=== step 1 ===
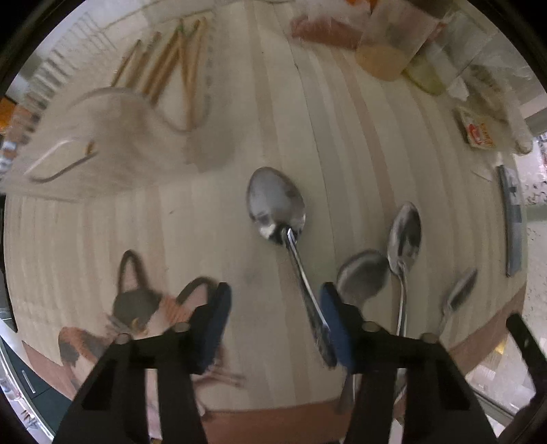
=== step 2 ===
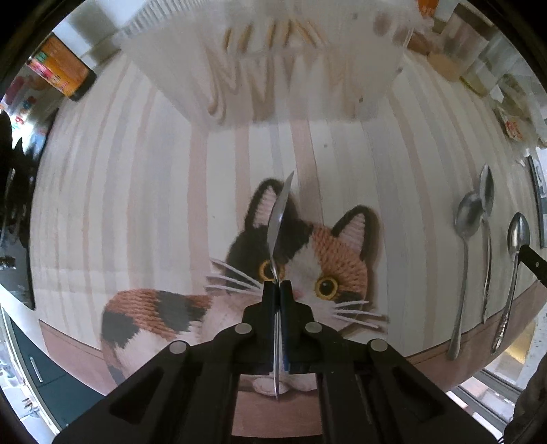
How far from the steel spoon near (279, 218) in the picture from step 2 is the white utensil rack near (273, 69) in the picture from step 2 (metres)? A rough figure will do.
0.09 meters
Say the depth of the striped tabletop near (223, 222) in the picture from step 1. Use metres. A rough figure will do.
0.14 meters
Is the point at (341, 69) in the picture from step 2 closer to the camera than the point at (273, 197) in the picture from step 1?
yep
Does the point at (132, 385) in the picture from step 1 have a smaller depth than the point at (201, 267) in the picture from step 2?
yep
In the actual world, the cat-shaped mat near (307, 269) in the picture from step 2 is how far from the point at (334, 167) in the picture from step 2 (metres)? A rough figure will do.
0.08 meters
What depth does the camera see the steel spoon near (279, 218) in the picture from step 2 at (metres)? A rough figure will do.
0.13 meters
